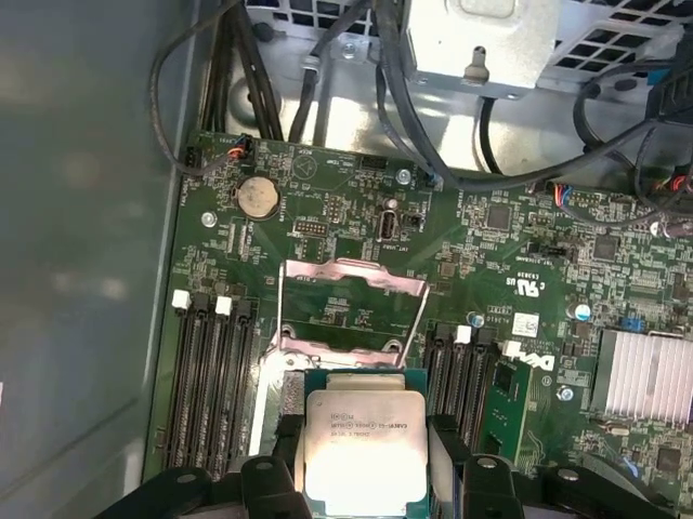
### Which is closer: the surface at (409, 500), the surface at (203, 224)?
The surface at (409, 500).

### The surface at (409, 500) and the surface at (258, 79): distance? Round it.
21 cm.

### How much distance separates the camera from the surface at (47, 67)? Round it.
12 cm.

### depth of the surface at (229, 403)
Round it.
22 cm.

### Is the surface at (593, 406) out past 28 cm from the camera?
No.

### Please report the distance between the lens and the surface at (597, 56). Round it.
21 cm.

